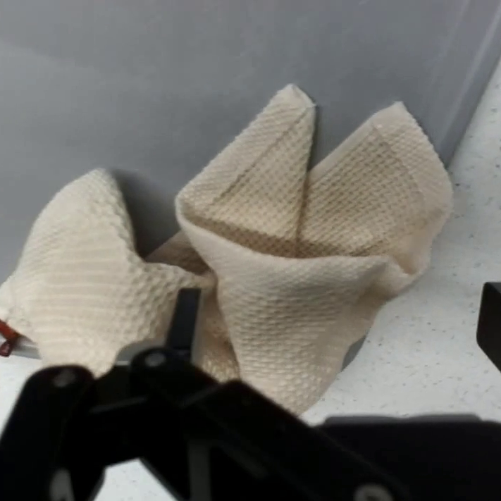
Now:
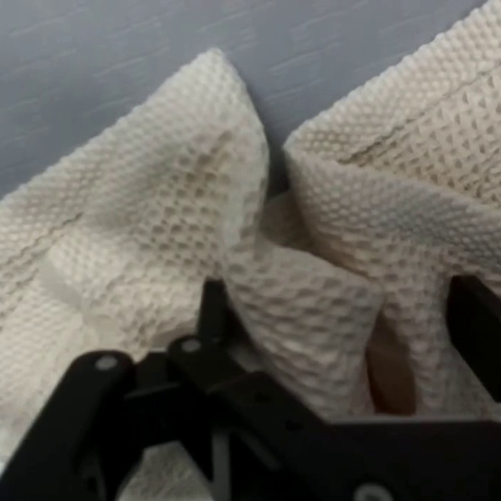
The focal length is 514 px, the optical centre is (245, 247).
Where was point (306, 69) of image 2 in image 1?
[185, 154]
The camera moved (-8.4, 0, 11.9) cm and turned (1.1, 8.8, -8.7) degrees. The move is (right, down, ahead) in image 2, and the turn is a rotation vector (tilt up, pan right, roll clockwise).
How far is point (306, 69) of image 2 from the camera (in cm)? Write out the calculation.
In image 1: (185, 154)
Lens distortion: small
Corrected for the turn = (185, 154) rotated by (-1.1, -8.8, 8.7) degrees = (118, 147)
Shift in x = 118 - 306 = -188 px
Pixels from centre = 118 - 245 = -127 px
Depth = (focal length * move right - pixels from centre * move ahead) / shift = (514 * (-8.4) - (-127) * 11.9) / (-188) = (-4317.6 - (-1511.3)) / (-188) = -2806.3 / (-188) = 14.9 cm
